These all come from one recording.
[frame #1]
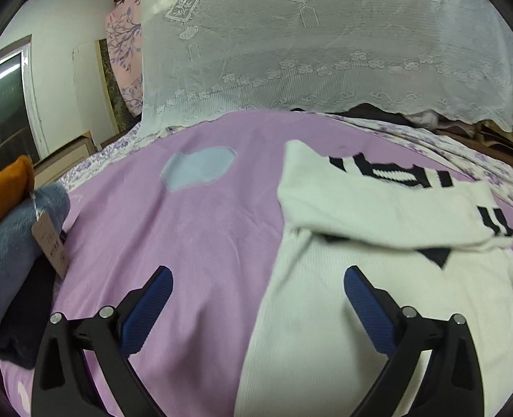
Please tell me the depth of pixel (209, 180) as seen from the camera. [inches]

12.7 inches

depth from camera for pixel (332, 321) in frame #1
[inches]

5.0 inches

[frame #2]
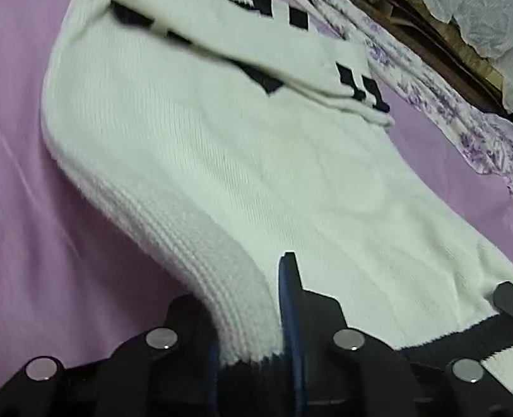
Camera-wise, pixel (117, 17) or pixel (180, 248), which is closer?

pixel (180, 248)

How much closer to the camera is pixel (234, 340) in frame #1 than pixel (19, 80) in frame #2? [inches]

1.3 inches

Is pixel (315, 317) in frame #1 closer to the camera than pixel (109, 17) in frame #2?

yes

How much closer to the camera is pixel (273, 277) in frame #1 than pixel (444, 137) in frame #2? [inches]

15.8 inches

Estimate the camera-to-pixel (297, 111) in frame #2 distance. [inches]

12.3 inches

